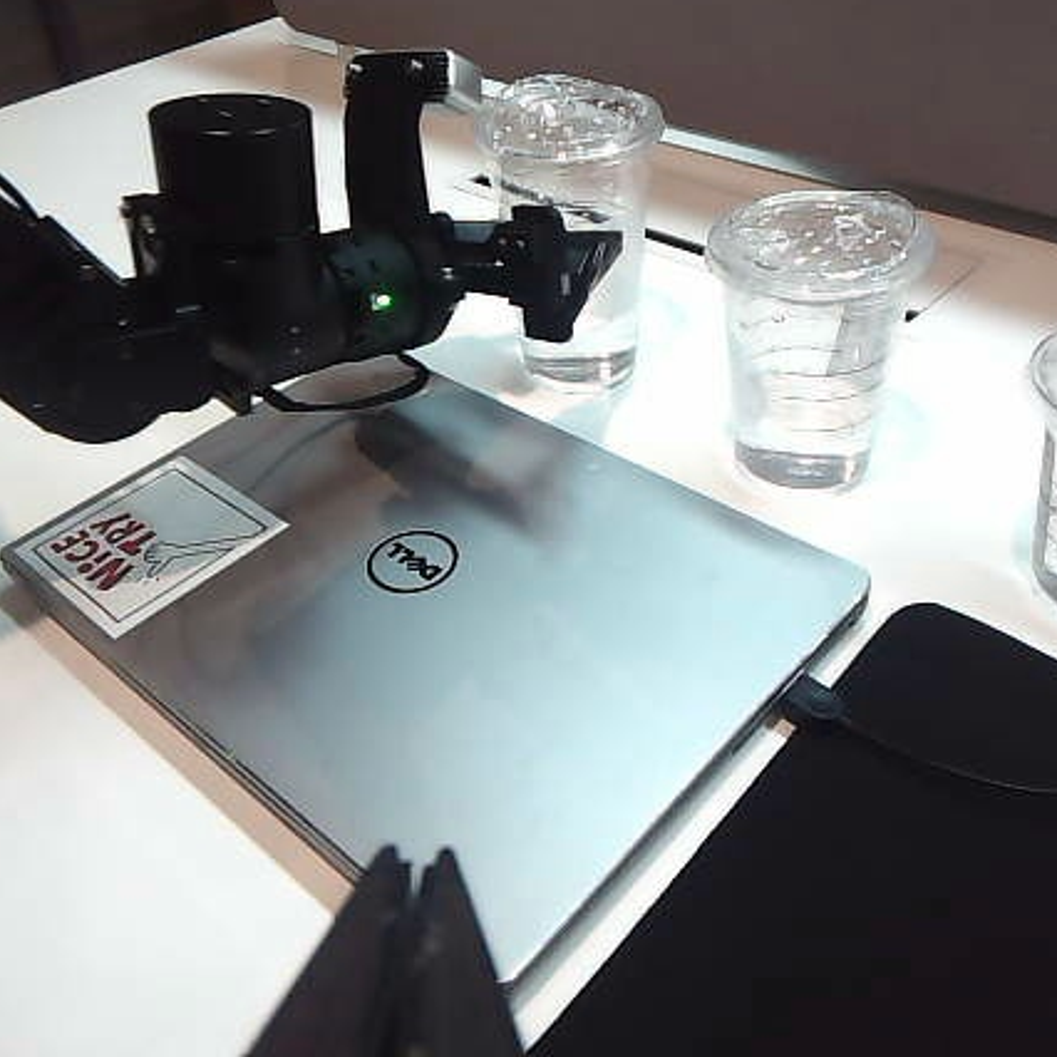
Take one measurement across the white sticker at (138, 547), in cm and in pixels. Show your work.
Physical size ≈ 9.5 cm
Endpoints: (56, 597), (236, 489)
Size in the image = sqrt((236 - 56)^2 + (597 - 489)^2) = 210 px
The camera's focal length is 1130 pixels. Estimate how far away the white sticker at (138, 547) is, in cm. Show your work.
Distance from the camera = focal length * physical size / size in the image = 1130 * 9.5 / 210 = 51.1 cm
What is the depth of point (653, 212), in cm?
80.9
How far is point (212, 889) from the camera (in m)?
0.40
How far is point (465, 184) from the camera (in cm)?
87.7
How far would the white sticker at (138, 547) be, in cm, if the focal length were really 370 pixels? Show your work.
Distance from the camera = focal length * physical size / size in the image = 370 * 9.5 / 210 = 16.7 cm
